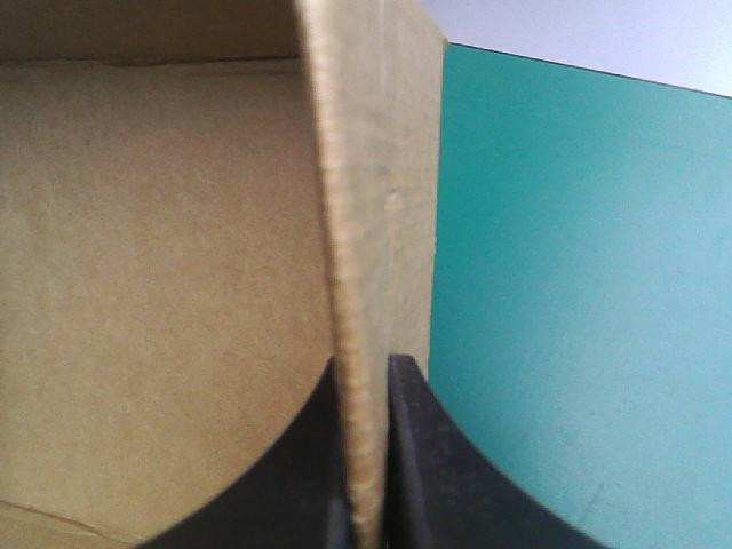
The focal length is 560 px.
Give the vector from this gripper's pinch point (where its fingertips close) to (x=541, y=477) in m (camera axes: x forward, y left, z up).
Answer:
(0.200, -0.099, -0.098)

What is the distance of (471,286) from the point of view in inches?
15.22

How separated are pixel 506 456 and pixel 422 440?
0.274 m

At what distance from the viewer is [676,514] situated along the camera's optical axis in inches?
11.68

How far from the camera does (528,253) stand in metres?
0.385

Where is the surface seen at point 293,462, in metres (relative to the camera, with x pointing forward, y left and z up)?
(0.078, 0.010, -0.030)

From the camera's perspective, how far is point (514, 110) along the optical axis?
43.9 centimetres

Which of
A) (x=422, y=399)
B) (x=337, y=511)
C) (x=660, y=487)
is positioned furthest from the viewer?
(x=660, y=487)

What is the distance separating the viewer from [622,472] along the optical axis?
0.312 meters

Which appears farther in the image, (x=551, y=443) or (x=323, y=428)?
(x=551, y=443)

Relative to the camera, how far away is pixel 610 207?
383 millimetres

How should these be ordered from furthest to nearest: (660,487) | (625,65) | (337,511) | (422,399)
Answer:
1. (625,65)
2. (660,487)
3. (422,399)
4. (337,511)

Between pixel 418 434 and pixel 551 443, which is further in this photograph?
pixel 551 443

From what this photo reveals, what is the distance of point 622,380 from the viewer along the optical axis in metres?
0.333

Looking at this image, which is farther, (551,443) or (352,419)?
(551,443)

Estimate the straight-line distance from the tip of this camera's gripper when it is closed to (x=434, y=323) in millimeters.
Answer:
264

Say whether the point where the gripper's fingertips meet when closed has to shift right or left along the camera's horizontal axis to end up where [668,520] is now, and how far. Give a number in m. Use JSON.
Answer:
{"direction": "right", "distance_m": 0.157}

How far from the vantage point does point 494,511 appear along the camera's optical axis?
0.067 metres

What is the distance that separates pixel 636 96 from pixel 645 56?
0.127 ft

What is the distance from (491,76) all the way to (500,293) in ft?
0.616

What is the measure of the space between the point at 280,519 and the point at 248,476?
13mm

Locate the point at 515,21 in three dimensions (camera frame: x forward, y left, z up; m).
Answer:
(0.471, -0.125, 0.188)

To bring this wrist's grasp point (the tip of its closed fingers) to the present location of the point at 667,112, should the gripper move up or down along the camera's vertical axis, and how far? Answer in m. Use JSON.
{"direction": "up", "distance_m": 0.127}

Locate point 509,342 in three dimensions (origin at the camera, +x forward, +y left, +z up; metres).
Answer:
(0.362, -0.092, -0.061)

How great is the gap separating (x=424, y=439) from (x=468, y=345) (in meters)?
0.291

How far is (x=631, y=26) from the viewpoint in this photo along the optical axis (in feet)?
1.443

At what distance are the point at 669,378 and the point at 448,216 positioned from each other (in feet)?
0.570
